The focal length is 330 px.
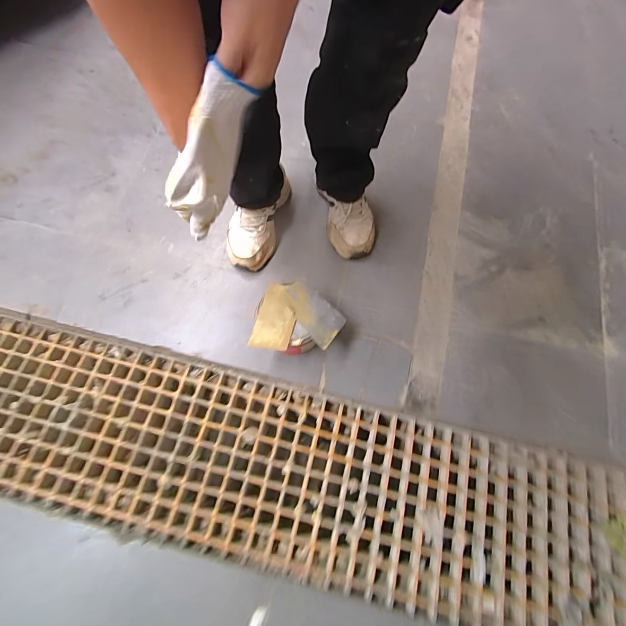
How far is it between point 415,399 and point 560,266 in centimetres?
50.2

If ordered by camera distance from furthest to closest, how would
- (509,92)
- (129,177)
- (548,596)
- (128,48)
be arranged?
(509,92)
(129,177)
(548,596)
(128,48)

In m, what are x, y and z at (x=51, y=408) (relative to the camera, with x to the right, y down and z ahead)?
(-0.524, 0.191, 0.663)

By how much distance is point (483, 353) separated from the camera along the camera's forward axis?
0.71 meters

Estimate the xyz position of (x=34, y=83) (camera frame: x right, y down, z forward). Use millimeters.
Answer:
(-765, -631, 911)

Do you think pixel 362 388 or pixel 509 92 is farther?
pixel 509 92

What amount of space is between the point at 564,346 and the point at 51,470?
1.07m

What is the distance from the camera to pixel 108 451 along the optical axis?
25.44 inches

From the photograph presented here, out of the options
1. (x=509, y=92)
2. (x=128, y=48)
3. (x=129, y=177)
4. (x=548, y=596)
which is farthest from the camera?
(x=509, y=92)

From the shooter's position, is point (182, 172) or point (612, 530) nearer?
point (182, 172)

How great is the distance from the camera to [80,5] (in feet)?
3.28

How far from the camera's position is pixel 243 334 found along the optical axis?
2.375ft

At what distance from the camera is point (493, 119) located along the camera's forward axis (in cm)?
94.9

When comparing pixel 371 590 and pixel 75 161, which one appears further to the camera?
pixel 75 161

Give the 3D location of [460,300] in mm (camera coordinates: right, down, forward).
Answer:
(337, -30, 759)

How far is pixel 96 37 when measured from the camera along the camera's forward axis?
97.9 centimetres

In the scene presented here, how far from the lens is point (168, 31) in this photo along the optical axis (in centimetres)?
31.8

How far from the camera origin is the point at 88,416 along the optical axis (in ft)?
2.19

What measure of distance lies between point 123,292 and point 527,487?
0.92m

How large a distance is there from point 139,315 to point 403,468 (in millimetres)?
636

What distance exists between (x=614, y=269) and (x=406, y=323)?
53.7 cm

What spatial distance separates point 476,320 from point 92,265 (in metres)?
0.88

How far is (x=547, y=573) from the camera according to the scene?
22.77 inches
